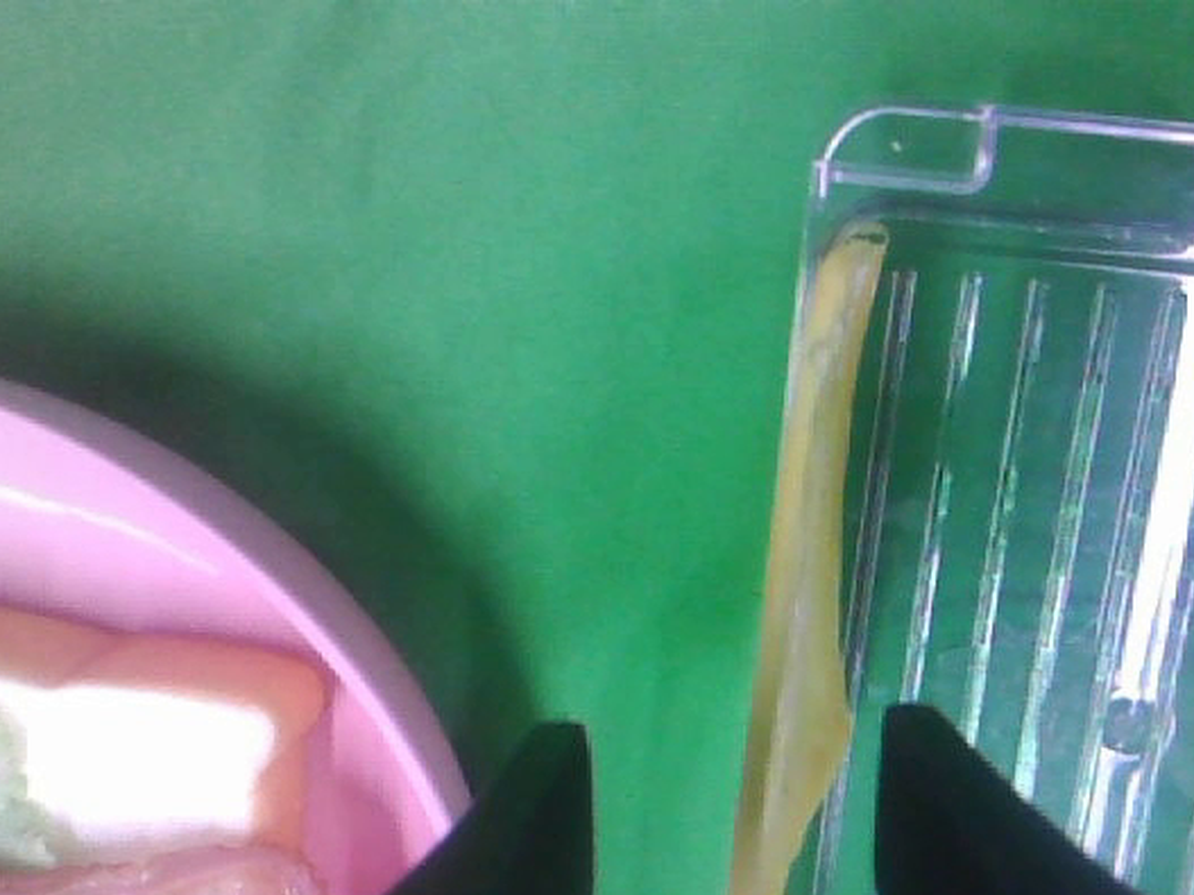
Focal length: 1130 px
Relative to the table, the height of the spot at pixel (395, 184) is 0.000 meters.
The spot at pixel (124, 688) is 0.028 meters above the table.
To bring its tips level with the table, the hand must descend 0.088 meters.
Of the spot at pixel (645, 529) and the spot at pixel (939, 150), the spot at pixel (645, 529) is lower.
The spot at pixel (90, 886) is 0.036 meters above the table.
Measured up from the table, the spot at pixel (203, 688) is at 0.025 meters.
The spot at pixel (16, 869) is 0.032 meters above the table.
